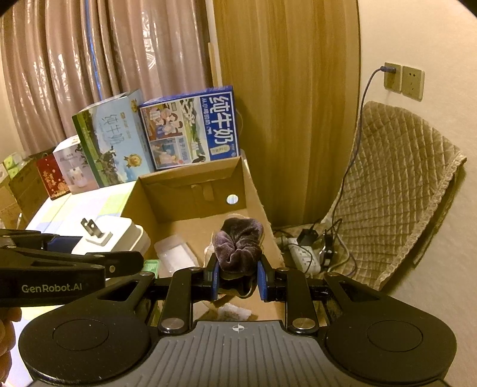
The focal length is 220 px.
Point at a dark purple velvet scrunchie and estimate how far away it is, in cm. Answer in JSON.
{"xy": [240, 247], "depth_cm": 13.3}
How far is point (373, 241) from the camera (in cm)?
61.5
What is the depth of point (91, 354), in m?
0.037
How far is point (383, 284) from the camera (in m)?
0.558
